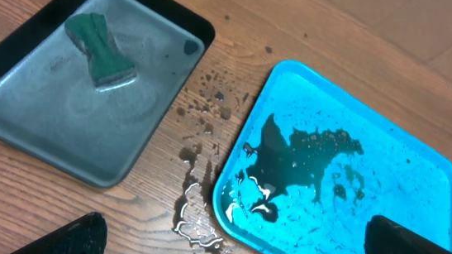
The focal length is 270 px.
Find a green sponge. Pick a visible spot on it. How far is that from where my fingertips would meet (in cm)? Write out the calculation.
Where the fingertips would meet: at (232, 227), depth ≈ 9.5 cm
Green sponge: at (112, 69), depth ≈ 34.0 cm
Ahead = object depth - fingertip depth = 34.0 - 9.5 = 24.5 cm
Right of the fingertips ≈ -15.5 cm
Down from the fingertips ≈ -11.4 cm
Total distance = √(ahead² + right² + down²) = √(24.5² + (-15.5)² + (-11.4)²) = 31.2 cm
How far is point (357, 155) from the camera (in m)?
0.442
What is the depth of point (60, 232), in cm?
7.5
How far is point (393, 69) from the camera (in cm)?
57.1
